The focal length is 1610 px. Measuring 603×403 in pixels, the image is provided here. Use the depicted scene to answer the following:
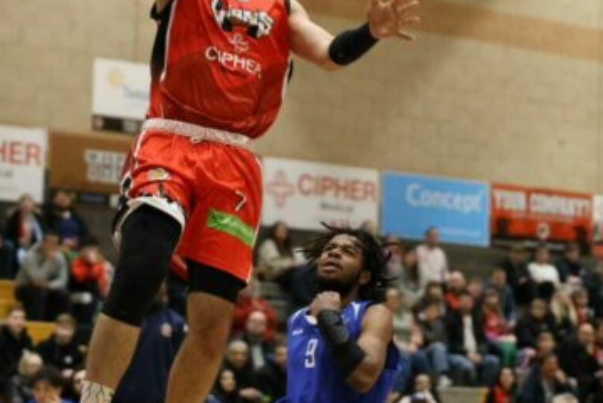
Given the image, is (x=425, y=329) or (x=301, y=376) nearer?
(x=301, y=376)

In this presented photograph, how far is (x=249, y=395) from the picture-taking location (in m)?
15.9

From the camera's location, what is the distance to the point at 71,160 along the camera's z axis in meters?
21.4

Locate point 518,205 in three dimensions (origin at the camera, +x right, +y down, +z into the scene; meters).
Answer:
(3.37, 0.06, 25.15)

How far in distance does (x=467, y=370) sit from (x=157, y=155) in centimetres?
1450

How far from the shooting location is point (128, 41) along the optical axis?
22.0 meters

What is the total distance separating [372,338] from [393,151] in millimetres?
16777

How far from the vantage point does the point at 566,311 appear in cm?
2235

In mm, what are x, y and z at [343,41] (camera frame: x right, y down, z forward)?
(173, -658, 6583)

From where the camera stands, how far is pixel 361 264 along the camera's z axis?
7.86 metres

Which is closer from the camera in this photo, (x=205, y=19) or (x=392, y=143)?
(x=205, y=19)

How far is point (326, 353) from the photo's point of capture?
748 centimetres

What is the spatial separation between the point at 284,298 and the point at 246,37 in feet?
49.3

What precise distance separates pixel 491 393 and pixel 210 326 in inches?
485

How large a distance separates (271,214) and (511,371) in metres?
5.24

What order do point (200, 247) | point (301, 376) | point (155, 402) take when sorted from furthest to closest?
point (155, 402), point (301, 376), point (200, 247)

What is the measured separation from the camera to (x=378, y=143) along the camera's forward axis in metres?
24.0

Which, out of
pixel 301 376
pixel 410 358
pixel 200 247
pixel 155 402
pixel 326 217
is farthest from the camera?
pixel 326 217

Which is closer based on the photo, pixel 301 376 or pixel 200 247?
pixel 200 247

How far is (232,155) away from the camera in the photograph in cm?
643

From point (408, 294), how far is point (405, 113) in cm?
343

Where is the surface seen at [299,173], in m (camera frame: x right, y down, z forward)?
(-0.02, -0.40, 22.93)

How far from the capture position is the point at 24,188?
20908 mm
